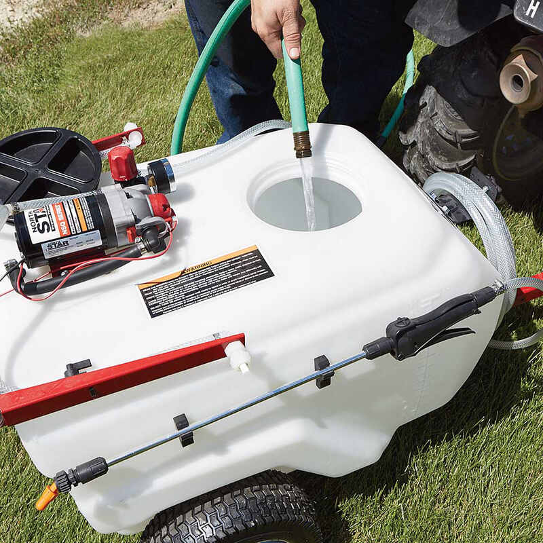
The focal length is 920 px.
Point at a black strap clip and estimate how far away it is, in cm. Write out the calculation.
Pixel: (182, 425)
Opposite edges: (179, 415), (189, 444)
Size in pixels = √((189 − 179)² + (444 − 415)²) = 31 px
Physical size ≈ 4.0 cm
Depth = focal length × physical size ÷ size in pixels = 920 × 4.0 ÷ 31 = 118.7 cm
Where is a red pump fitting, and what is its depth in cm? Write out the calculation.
Pixel: (122, 164)
Opposite edges: (117, 146), (127, 180)
Size in pixels = √((127 − 117)² + (180 − 146)²) = 35 px
Physical size ≈ 5.1 cm
Depth = focal length × physical size ÷ size in pixels = 920 × 5.1 ÷ 35 = 134.1 cm
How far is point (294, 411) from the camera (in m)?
1.257
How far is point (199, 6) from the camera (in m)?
1.702
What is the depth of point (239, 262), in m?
1.258
